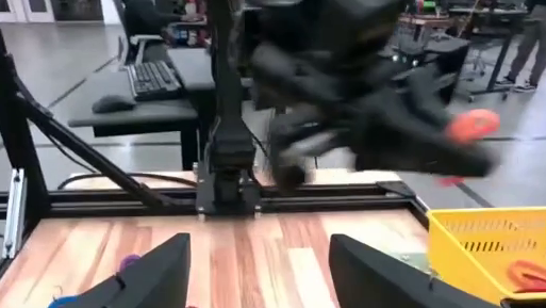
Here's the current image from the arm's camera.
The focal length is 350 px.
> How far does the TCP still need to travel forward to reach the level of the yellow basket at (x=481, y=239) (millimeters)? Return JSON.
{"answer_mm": 221}
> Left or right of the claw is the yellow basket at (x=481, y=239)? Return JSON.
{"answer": "right"}
